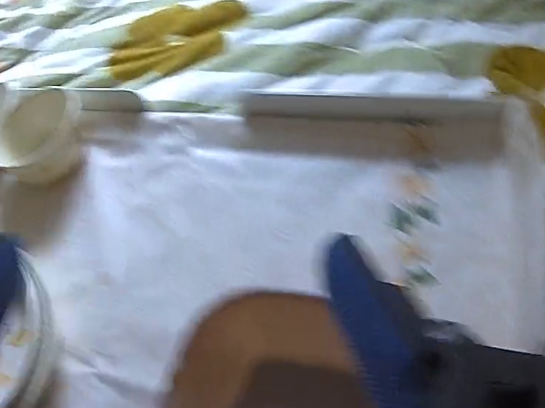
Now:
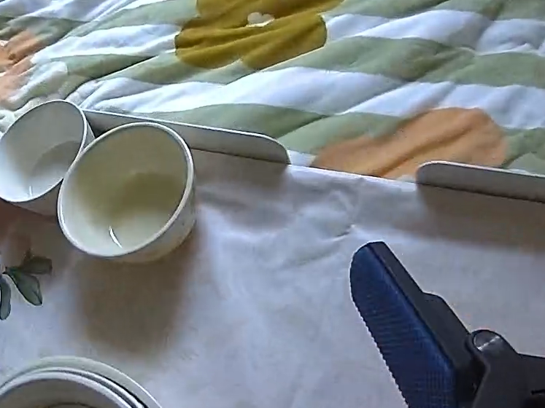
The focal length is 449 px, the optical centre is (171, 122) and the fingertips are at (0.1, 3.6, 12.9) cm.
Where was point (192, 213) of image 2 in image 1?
[78, 147]
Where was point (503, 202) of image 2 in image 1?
[317, 123]
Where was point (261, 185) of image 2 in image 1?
[127, 126]
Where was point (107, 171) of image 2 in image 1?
[26, 123]
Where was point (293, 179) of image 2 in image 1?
[149, 120]
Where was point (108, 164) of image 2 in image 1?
[26, 118]
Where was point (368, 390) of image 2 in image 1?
[197, 260]
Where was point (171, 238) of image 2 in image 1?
[58, 160]
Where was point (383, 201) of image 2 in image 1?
[213, 128]
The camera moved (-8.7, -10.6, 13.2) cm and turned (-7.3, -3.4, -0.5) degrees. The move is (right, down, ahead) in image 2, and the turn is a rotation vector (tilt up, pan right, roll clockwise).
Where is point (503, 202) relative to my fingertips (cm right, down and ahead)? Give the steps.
Match in image 1: (317, 123)
Lens distortion: too large to triangulate
Estimated depth: about 25.3 cm
Right of the camera: about 23.8 cm
Down from the camera: about 5.7 cm
Offset = (right, down, depth) - fingertips = (23.8, 5.7, 25.3) - (0.1, 3.6, 12.9) = (23.7, 2.1, 12.4) cm
Between the fingers? no
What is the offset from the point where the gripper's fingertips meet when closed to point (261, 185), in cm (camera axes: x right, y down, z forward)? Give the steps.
Match in image 1: (127, 126)
Lens distortion: small
With the camera's turn undone = (127, 126) rotated by (7.3, 3.4, 0.5) degrees = (154, 68)
Disparity in y = 68 - 185 = -117 px
Pixels from centre = 68 - 122 = -54 px
Depth = (focal length * move down - pixels from centre * move ahead) / disparity = (449 * (-10.6) - (-54) * 13.2) / (-117) = (-4759.4 - (-712.8)) / (-117) = -4046.6 / (-117) = 34.6 cm
Right of the camera: about 7.1 cm
Down from the camera: about 4.9 cm
Offset = (right, down, depth) - fingertips = (7.1, 4.9, 34.6) - (0.1, 3.6, 12.9) = (7.0, 1.3, 21.7) cm
Between the fingers? no
